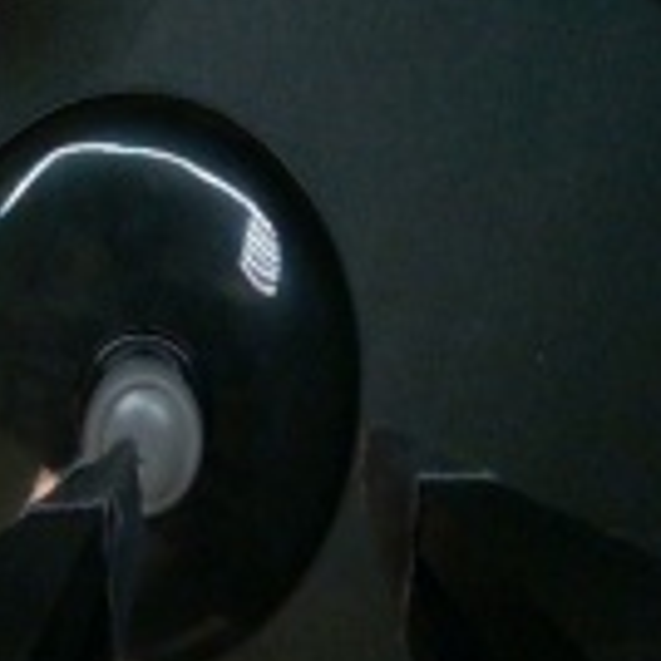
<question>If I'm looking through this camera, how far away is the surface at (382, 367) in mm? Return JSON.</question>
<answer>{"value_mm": 222}</answer>
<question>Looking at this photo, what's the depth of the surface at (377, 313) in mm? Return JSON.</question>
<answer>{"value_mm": 219}</answer>
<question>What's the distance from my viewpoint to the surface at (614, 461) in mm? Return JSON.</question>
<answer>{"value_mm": 245}</answer>
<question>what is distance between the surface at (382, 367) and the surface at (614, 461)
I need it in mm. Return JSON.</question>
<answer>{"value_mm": 77}</answer>
